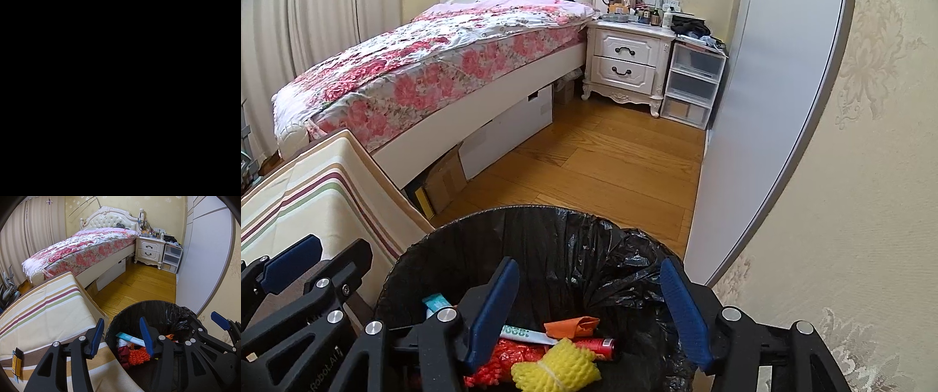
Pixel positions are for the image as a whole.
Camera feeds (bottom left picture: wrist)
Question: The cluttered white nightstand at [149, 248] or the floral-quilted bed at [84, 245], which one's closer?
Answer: The floral-quilted bed

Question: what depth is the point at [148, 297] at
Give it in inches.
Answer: ~43.1 in

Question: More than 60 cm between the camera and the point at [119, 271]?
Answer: Yes

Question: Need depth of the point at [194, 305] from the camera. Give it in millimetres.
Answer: ~445 mm

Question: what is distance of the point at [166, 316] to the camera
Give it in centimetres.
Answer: ~26.7 cm

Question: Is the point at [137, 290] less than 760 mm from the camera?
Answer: No

